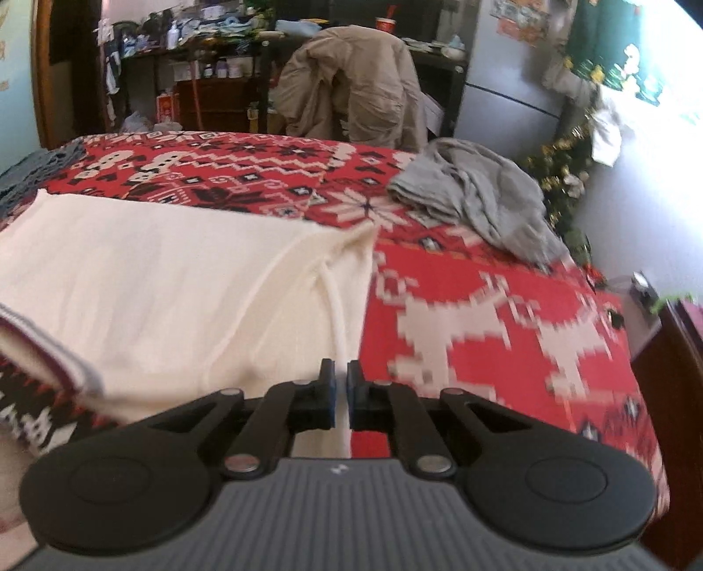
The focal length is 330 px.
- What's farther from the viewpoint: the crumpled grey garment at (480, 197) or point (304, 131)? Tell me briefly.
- Farther: point (304, 131)
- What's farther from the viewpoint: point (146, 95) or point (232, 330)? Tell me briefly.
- Farther: point (146, 95)
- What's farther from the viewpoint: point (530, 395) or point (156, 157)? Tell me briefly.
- Farther: point (156, 157)
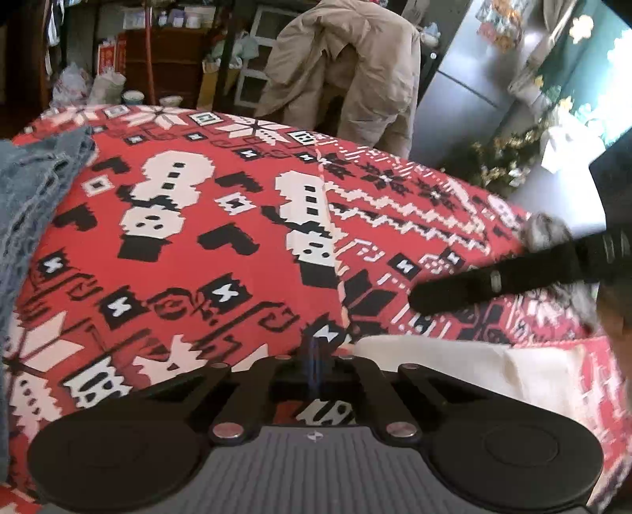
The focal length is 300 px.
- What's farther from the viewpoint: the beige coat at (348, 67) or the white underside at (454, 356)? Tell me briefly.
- Farther: the beige coat
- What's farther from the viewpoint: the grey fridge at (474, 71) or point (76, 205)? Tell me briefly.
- Farther: the grey fridge at (474, 71)
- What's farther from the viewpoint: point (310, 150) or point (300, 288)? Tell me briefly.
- Farther: point (310, 150)
